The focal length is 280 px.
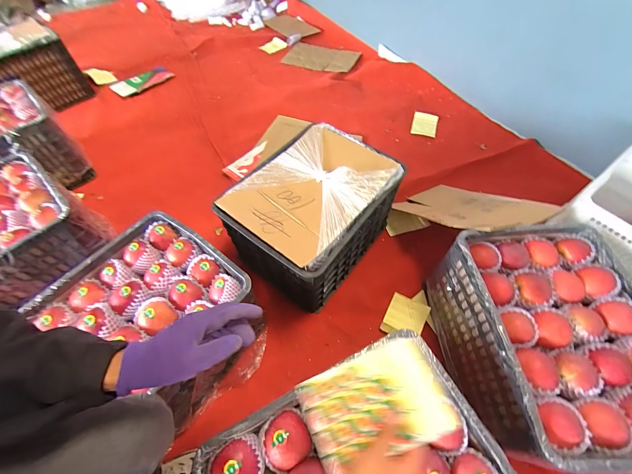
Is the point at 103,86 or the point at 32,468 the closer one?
the point at 32,468

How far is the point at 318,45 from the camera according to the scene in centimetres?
185.6

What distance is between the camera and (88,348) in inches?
12.31

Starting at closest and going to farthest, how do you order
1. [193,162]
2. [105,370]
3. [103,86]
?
[105,370] < [193,162] < [103,86]

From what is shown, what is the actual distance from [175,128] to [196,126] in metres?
0.133

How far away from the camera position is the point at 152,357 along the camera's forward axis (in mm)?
326

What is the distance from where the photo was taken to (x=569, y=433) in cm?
52.2

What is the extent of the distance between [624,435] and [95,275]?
1172mm

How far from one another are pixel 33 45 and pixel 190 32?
0.841 metres

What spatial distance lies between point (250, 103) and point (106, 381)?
4.852ft

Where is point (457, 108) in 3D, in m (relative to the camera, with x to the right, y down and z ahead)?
(0.755, -0.687, 1.509)

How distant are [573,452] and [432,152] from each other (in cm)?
115.5

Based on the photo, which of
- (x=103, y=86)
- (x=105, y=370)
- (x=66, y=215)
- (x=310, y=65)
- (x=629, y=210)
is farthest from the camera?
(x=310, y=65)

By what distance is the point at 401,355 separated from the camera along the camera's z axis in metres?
0.399

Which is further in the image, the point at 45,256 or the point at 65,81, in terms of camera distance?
the point at 65,81

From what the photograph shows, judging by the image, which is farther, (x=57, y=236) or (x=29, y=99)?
(x=29, y=99)

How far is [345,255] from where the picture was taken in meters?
0.841

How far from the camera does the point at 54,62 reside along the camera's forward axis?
1.324 m

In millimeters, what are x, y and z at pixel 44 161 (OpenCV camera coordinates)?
(-1036, -290, 1077)

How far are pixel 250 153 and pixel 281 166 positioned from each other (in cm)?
45.6

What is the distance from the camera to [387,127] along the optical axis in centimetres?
143.8

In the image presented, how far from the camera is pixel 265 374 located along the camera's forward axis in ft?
2.762

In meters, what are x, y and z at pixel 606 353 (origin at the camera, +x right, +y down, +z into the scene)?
(0.630, 0.253, 0.611)
